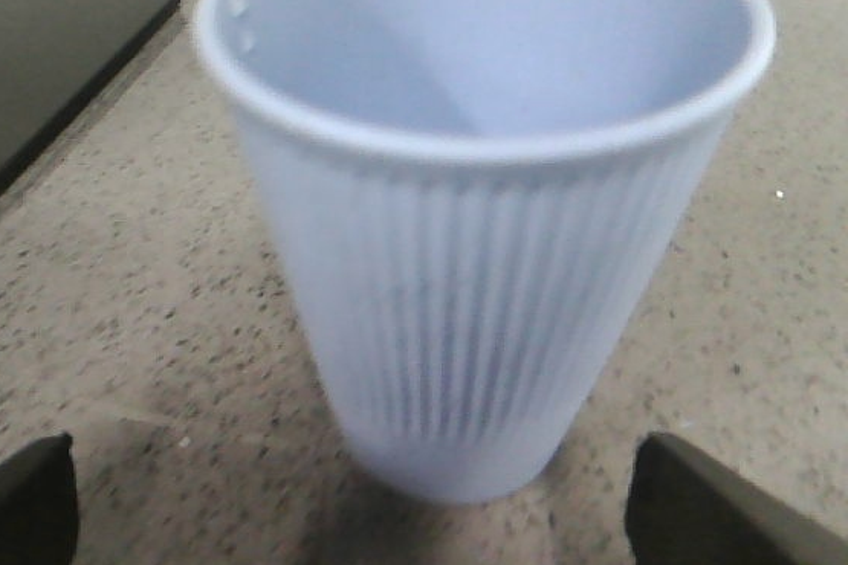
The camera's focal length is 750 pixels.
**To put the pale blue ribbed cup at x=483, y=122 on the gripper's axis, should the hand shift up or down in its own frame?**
Up

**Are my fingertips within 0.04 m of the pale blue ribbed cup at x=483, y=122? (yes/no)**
No

